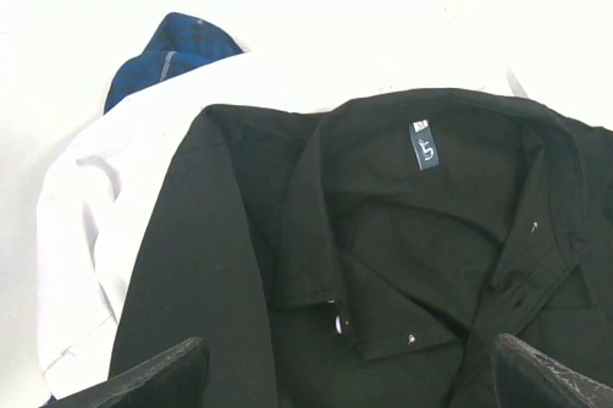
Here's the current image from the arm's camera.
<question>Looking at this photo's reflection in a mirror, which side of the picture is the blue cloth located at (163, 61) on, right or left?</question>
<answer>right</answer>
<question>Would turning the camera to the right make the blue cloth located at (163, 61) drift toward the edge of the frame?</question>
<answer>yes</answer>
